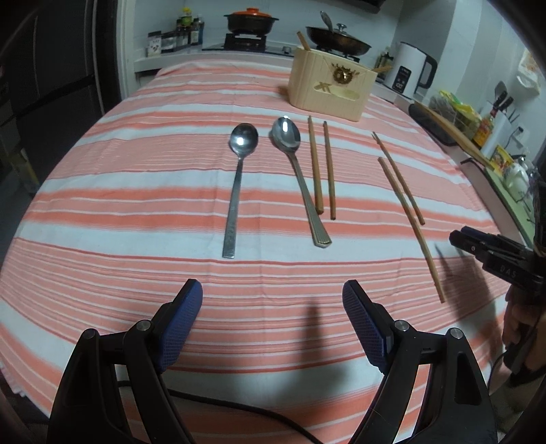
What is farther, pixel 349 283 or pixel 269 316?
pixel 269 316

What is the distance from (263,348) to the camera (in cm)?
11.9

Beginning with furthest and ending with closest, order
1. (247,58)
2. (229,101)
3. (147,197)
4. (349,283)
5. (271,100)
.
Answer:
1. (247,58)
2. (271,100)
3. (229,101)
4. (147,197)
5. (349,283)

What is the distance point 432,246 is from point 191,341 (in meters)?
0.27

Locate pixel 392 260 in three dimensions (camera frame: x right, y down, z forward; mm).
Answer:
(118, 34, 177)

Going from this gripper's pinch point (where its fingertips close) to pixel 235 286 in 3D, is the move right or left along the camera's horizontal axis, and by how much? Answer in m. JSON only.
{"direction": "left", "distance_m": 0.025}

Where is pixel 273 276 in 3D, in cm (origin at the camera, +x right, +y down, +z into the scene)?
(0.2, 3.7, 15.2)

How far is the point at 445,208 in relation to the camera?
10.20 inches

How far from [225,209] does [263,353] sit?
0.402 feet

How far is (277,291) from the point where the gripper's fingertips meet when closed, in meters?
0.02

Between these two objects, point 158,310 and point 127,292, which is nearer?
point 158,310

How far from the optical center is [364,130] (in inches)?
14.35

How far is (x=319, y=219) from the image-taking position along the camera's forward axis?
19.4cm

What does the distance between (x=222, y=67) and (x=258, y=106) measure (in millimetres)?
348

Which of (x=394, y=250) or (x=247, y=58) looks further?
(x=247, y=58)

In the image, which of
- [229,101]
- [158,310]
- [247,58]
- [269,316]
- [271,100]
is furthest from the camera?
[247,58]

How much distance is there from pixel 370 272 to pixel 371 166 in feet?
0.59

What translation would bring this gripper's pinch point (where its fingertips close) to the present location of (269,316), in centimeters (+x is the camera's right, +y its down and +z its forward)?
(0.0, 2.6, 0.3)

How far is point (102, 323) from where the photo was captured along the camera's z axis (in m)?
0.10

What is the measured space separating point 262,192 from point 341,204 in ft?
0.27

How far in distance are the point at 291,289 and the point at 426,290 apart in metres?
0.14

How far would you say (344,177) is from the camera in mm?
246

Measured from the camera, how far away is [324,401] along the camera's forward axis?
0.322ft

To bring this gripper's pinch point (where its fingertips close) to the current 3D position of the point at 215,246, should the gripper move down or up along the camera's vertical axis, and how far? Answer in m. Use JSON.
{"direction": "up", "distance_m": 0.019}

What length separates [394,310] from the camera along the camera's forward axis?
14.5cm

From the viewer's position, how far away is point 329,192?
22.0 centimetres

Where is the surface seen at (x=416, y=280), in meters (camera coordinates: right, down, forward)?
(0.143, 0.054, 0.166)
